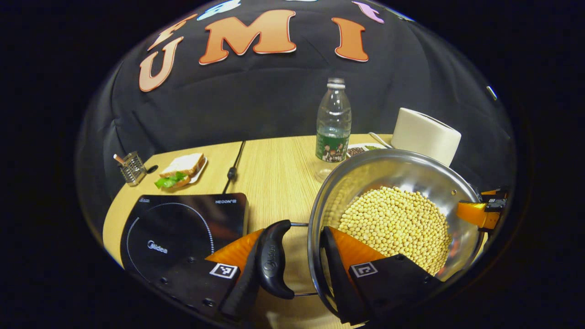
<question>Compared to the pot at <393, 214>, how much farther from the lens is the table at <274, 169>?</question>
<answer>approximately 18.0 cm</answer>
<question>Which one is deeper in the image, the sandwich at <180, 169> or the induction cooktop at <183, 228>?</question>
<answer>the sandwich</answer>
<question>I need to know: is the point at <333, 103> over 12 cm from the camera? Reply YES or NO.</question>
<answer>YES</answer>
<question>I'd like the distance from the camera to the point at <319, 94>.</question>
<answer>approximately 48.3 cm</answer>
